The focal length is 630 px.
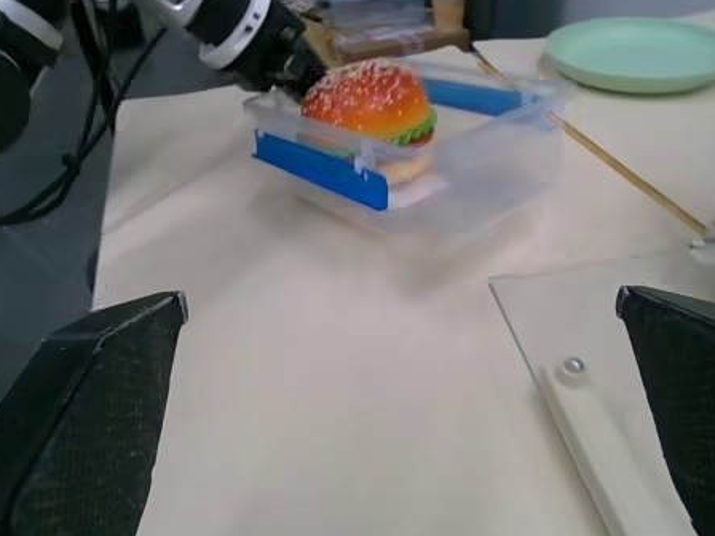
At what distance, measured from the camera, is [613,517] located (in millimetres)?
242

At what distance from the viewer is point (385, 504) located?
267mm

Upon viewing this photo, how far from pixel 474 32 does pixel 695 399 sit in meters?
1.12

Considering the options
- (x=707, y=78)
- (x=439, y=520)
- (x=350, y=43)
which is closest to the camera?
(x=439, y=520)

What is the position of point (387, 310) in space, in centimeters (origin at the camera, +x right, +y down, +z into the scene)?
(1.7, 2.4, 36.7)

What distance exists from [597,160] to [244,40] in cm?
28.0

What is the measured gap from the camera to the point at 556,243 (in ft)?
1.32

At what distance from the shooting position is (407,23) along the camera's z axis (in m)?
1.16

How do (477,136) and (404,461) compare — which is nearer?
(404,461)

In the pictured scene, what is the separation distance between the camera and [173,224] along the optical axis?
458 mm

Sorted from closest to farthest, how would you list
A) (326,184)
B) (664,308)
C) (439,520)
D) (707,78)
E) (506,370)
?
(664,308)
(439,520)
(506,370)
(326,184)
(707,78)

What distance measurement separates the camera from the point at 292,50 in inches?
17.37

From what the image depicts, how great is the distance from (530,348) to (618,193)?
7.03 inches

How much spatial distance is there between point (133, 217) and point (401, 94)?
0.707 ft

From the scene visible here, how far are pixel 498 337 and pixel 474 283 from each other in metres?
0.05

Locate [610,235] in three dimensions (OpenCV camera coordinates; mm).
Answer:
(165, -21, 407)

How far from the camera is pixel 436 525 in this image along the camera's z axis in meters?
0.26

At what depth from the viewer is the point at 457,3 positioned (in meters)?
1.09

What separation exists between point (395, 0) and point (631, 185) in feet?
2.69

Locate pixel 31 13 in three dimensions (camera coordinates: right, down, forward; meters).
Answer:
(-0.181, -0.141, 0.350)

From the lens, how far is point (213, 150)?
0.55 meters

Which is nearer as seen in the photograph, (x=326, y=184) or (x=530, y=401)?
(x=530, y=401)
